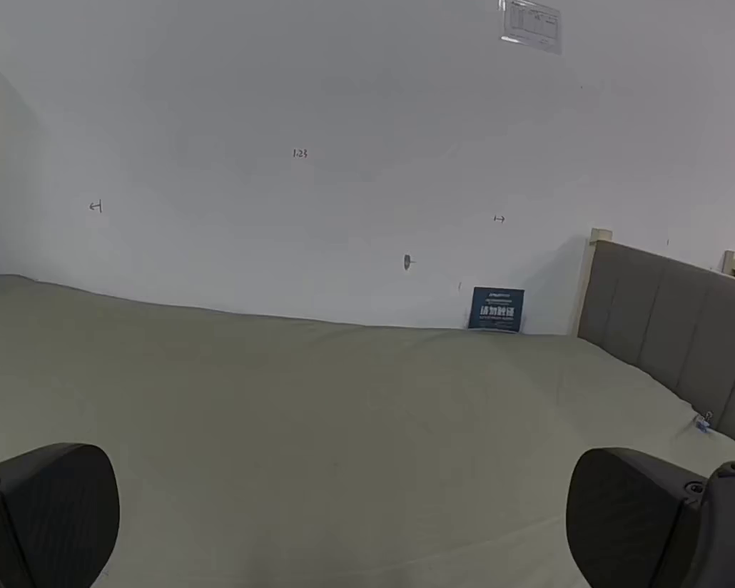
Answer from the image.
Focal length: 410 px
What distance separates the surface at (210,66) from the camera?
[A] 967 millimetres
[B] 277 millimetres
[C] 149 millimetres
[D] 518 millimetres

[A] 967 millimetres

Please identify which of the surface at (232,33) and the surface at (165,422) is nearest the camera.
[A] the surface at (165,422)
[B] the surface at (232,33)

[A] the surface at (165,422)

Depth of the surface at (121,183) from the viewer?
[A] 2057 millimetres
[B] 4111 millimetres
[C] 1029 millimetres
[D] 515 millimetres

[C] 1029 millimetres

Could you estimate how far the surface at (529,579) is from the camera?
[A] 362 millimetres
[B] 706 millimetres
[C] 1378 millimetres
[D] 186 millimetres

[A] 362 millimetres

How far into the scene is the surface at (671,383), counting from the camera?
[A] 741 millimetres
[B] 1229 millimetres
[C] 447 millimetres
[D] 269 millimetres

[A] 741 millimetres

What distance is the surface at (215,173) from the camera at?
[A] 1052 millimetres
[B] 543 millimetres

[A] 1052 millimetres

